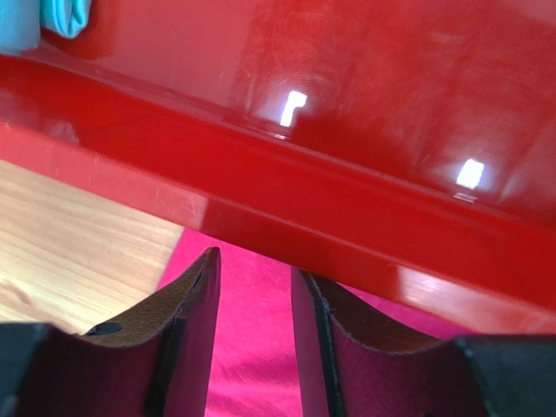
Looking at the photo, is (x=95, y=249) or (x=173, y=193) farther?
(x=95, y=249)

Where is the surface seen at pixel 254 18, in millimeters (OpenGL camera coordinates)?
(-10, 81, -159)

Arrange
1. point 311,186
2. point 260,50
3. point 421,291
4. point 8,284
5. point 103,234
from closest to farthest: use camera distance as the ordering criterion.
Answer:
1. point 421,291
2. point 311,186
3. point 260,50
4. point 103,234
5. point 8,284

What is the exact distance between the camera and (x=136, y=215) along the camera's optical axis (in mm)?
201

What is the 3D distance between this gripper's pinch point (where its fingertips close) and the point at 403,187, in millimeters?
71

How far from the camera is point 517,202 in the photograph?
6.46 inches

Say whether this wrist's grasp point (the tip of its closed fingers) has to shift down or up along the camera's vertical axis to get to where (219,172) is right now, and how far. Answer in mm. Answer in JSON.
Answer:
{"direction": "up", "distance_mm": 33}

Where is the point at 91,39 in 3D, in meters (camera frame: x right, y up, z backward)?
(-0.090, 0.081, -0.175)

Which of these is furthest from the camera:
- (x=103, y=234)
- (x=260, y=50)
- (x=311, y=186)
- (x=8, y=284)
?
(x=8, y=284)

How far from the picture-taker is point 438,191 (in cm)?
16.8

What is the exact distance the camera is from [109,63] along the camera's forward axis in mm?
177

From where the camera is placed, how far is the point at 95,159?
0.399 feet

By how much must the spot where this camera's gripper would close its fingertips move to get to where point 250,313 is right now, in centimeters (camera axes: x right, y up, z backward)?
(-0.6, -3.7, -5.7)

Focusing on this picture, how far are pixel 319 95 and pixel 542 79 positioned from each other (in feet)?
0.279

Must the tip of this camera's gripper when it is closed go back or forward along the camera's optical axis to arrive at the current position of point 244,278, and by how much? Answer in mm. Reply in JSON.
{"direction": "forward", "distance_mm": 51}

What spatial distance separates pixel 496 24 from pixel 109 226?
204mm

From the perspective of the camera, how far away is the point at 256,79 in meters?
0.167

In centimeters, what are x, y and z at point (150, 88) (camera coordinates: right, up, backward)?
(-6.1, 5.7, -17.7)

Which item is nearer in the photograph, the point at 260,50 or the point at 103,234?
the point at 260,50

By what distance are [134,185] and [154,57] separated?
8.2 cm

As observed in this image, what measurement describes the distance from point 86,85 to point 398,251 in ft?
0.513

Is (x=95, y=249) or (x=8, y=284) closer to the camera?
(x=95, y=249)

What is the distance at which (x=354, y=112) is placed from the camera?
0.164 meters

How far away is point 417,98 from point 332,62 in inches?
1.52

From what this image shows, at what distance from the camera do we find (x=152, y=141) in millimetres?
141

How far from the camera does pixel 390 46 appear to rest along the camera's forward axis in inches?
6.07

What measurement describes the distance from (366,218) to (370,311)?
0.156ft
